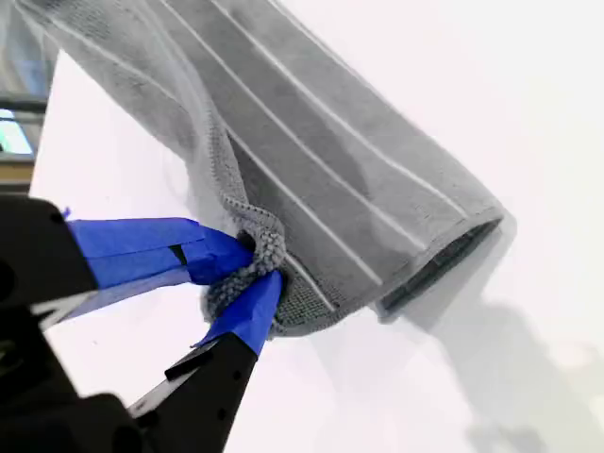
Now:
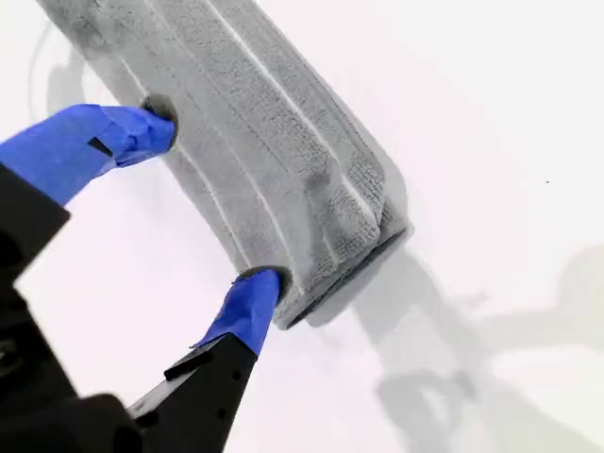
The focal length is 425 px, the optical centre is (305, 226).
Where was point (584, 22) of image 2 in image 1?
out of view
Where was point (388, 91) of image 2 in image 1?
[495, 151]
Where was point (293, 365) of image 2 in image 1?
[393, 419]
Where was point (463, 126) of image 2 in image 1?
[575, 184]
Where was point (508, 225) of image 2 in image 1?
out of view
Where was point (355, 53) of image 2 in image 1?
[462, 118]
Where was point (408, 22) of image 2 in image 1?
[515, 89]
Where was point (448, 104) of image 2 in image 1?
[558, 163]
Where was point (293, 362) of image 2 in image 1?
[392, 415]
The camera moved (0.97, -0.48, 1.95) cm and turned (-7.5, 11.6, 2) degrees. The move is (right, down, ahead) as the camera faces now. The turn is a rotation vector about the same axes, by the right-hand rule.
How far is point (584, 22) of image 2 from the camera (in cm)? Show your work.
In image 1: out of view, so can't triangulate
Estimated depth ≈ 15.9 cm
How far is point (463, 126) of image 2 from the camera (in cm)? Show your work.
In image 1: (575, 184)
Lens distortion: small
Corrected for the turn = (575, 184) rotated by (7.5, -11.6, -2) degrees = (469, 126)
Shift in x = 469 - 463 = 6 px, too small to triangulate
Estimated depth ≈ 18.9 cm
